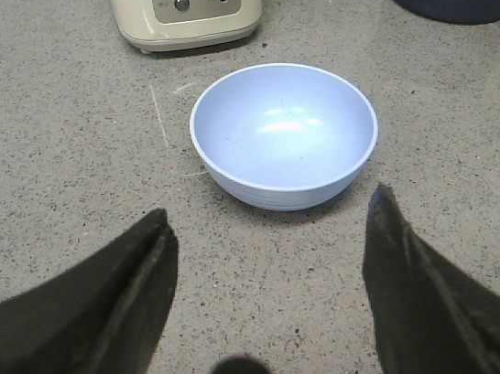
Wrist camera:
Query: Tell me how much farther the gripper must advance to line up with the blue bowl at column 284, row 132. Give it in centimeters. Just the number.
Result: 25.8
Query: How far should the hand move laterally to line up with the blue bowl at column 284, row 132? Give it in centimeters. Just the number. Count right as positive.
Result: 0.8
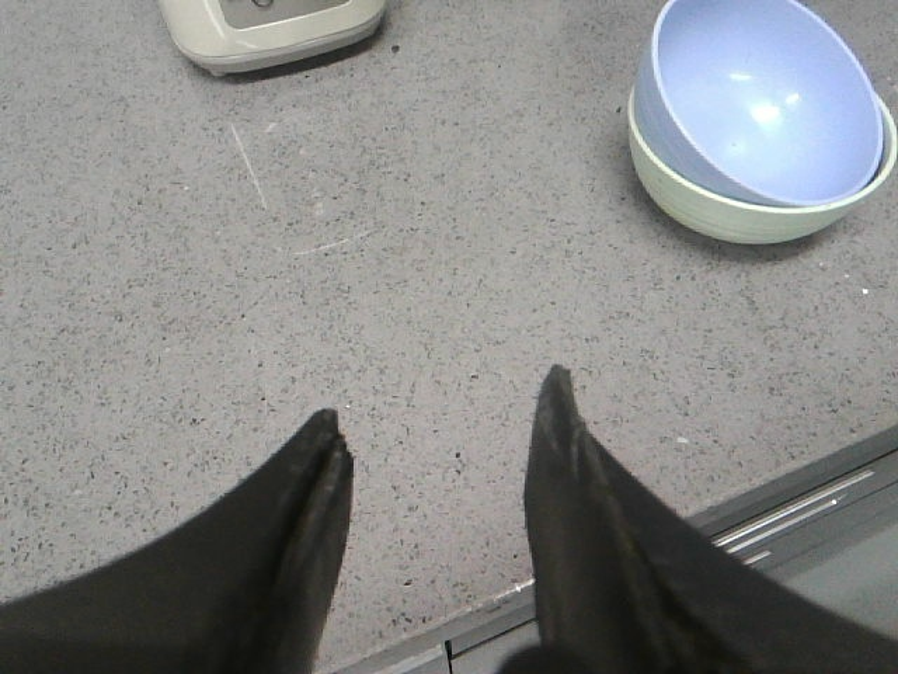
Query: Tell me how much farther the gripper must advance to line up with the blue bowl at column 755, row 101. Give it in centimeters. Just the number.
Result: 31.6
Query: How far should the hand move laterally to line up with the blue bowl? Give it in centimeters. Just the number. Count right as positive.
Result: 18.0
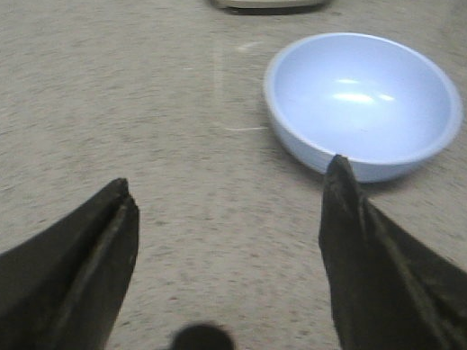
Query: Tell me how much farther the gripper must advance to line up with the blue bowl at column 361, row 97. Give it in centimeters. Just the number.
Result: 25.0
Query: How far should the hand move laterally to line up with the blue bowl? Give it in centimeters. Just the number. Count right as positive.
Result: 10.5
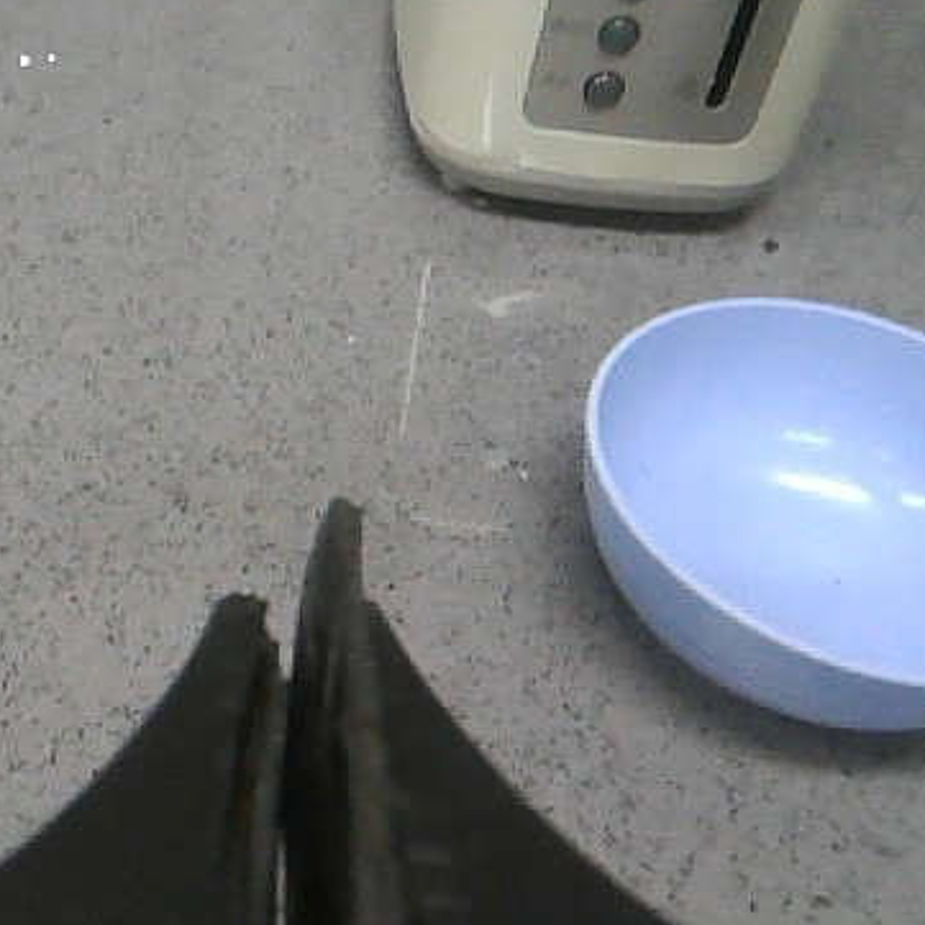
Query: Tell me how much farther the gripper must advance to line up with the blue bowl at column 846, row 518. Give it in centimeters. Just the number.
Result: 23.5
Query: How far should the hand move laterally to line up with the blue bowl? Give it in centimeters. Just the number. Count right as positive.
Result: 16.0
